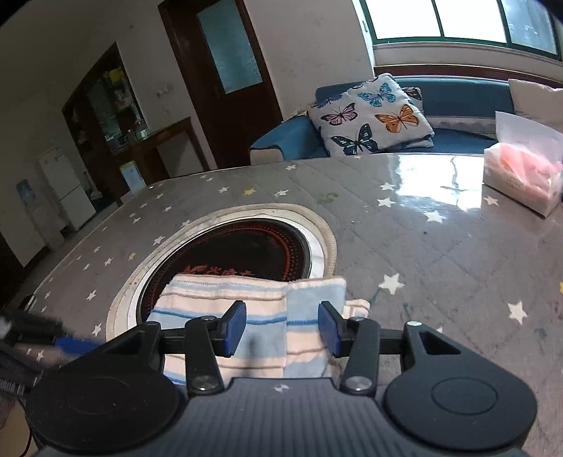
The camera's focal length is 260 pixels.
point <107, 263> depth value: 0.437 meters.
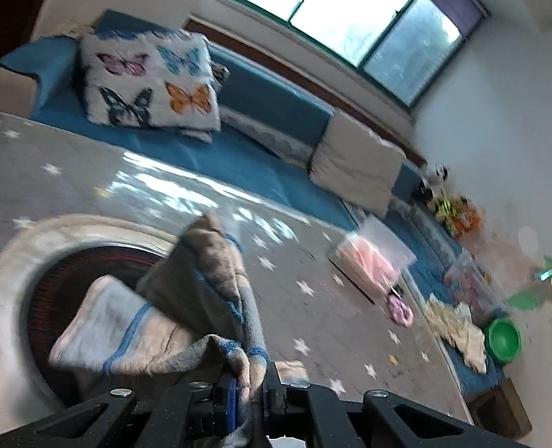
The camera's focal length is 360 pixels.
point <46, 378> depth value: 0.230 meters.
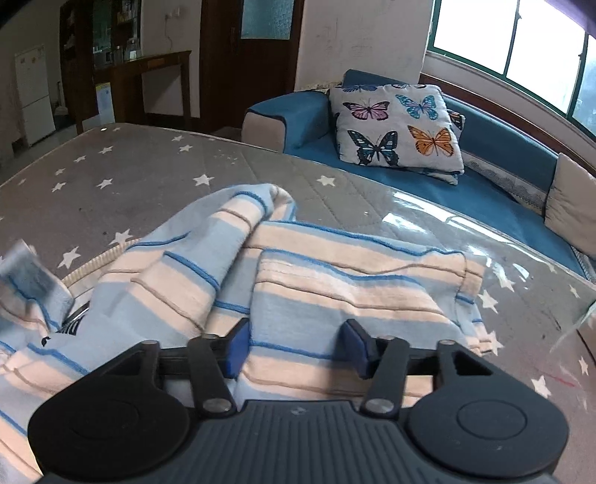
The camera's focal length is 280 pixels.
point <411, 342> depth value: 0.141 meters.
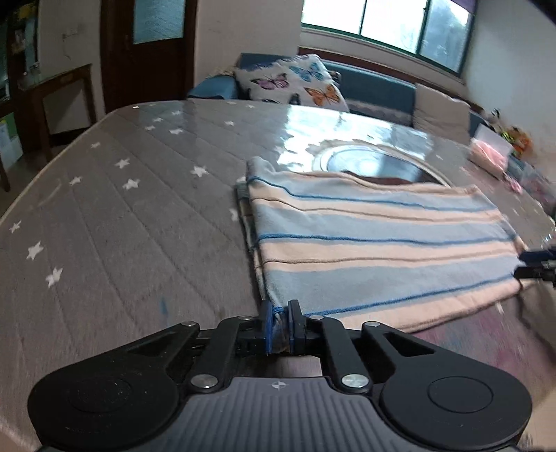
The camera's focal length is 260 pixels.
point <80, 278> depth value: 0.178 meters.
